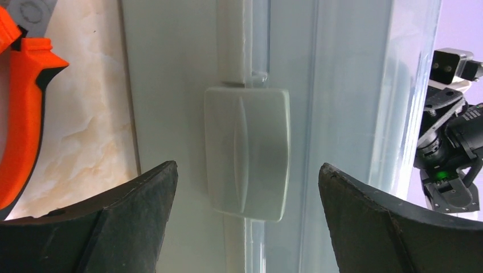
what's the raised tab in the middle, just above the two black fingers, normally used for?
it looks like a latch, which is used to hold a lid shut or release it.
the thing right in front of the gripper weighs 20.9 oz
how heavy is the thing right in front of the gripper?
it weighs 20.9 oz.
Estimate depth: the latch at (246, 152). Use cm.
about 16.1 cm
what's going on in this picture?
two black gripper fingers are in front of a greyish plastic box with a latch, with an orange-handled tool on the left and some black equipment on the right.
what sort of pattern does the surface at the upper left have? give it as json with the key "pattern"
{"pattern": "mottled"}
